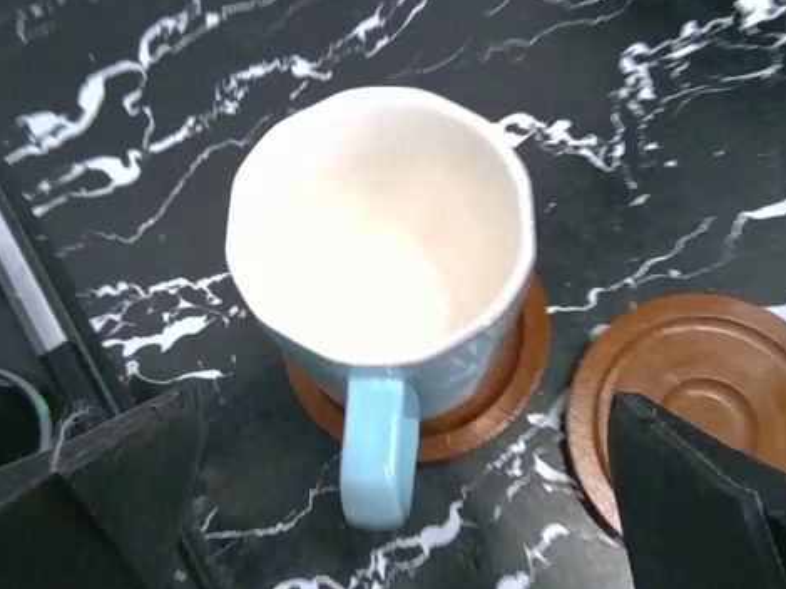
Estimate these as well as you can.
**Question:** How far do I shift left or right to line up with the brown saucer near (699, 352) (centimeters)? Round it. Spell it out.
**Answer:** eleven centimetres to the right

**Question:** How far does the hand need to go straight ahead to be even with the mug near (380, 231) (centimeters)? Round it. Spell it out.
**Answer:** six centimetres

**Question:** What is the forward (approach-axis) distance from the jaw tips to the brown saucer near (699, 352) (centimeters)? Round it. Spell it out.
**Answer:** nine centimetres

